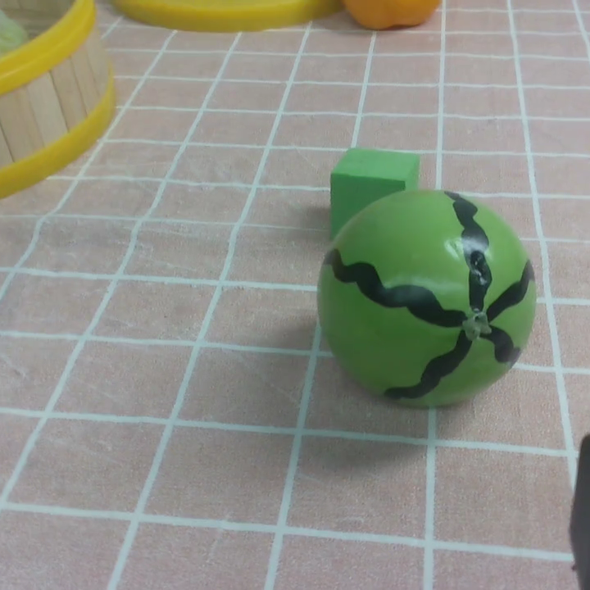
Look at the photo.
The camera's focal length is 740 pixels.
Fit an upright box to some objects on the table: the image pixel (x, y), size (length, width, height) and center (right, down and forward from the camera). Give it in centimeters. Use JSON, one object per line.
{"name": "green toy watermelon", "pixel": [426, 297], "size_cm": [7.2, 4.7, 7.4], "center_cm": [4.6, 0.9, 26.3]}

